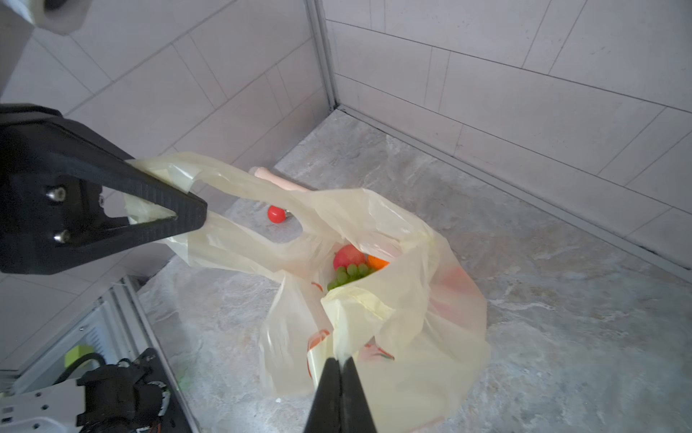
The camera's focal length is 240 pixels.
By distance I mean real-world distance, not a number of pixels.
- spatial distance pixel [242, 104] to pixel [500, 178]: 607 millimeters
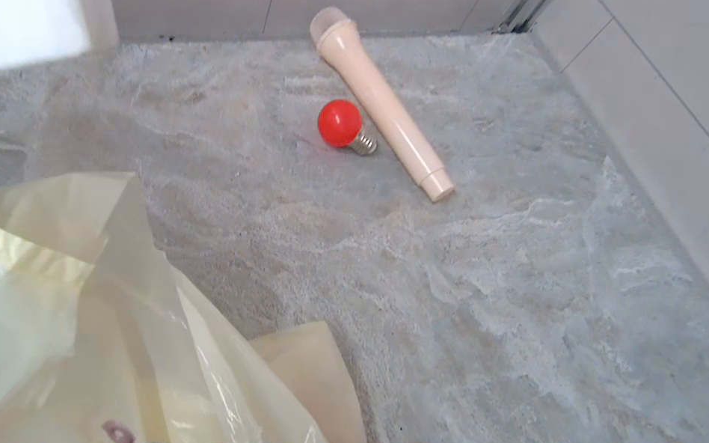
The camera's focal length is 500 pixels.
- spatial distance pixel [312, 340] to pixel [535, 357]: 220 millimeters
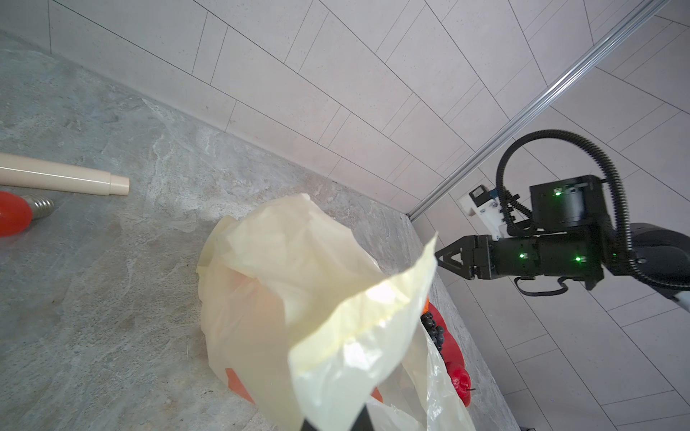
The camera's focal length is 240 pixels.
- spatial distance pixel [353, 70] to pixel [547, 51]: 563 millimeters
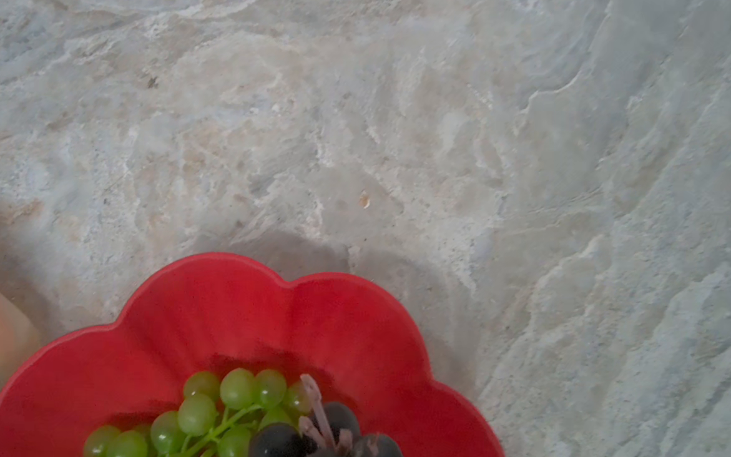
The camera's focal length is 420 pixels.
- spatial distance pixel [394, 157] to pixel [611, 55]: 218 millimeters
